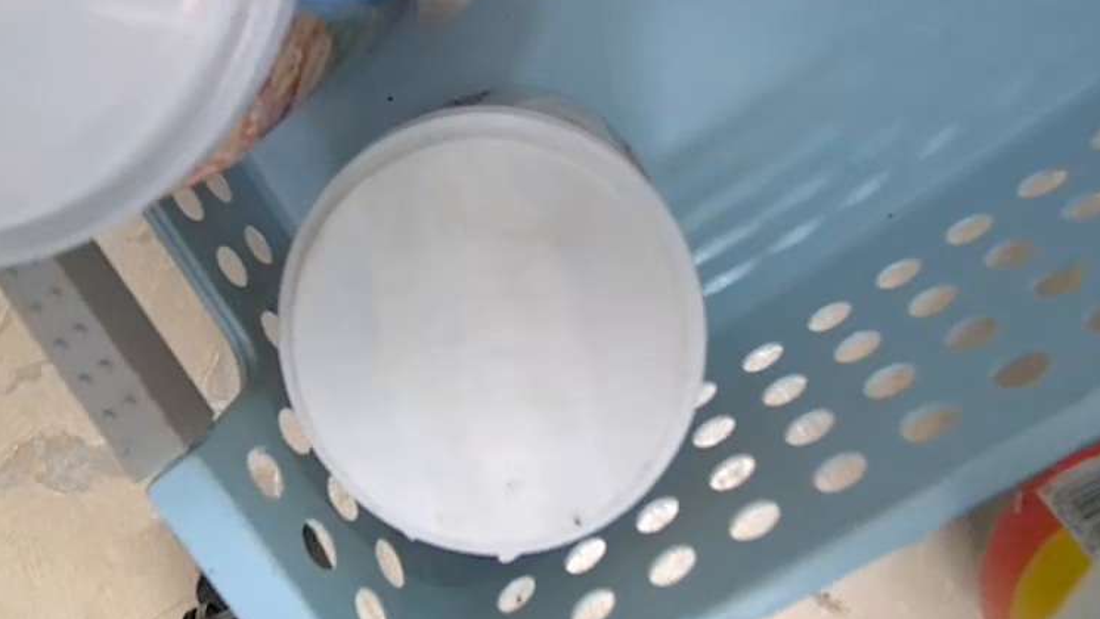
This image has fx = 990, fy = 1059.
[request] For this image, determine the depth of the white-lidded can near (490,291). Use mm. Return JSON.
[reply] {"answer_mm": 148}
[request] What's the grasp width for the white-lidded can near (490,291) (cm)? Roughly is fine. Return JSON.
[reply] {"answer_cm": 6}
